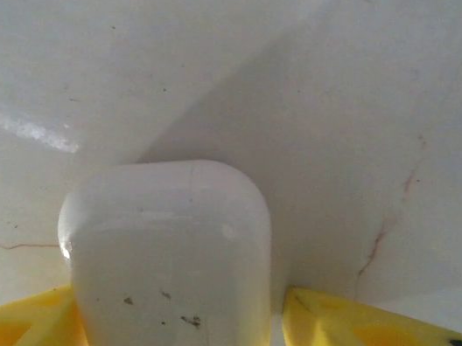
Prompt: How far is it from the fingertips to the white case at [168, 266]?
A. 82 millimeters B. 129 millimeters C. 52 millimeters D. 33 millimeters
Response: D

